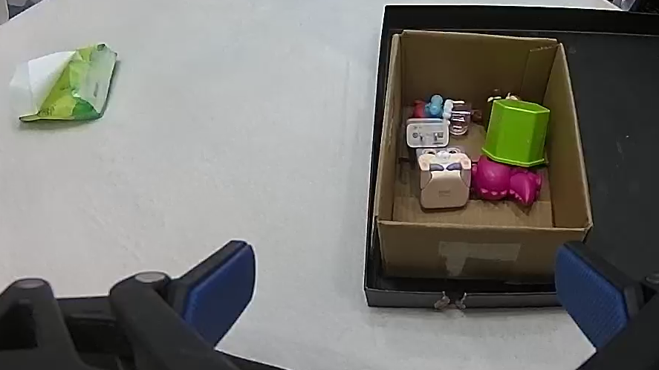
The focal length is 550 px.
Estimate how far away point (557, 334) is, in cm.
38.8
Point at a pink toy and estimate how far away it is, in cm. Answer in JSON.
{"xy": [493, 180], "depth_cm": 44.6}
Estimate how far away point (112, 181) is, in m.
0.479
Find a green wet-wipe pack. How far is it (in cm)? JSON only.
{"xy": [64, 86], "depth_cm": 51.4}
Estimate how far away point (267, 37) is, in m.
0.616
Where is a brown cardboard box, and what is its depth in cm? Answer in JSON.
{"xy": [481, 240], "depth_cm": 35.7}
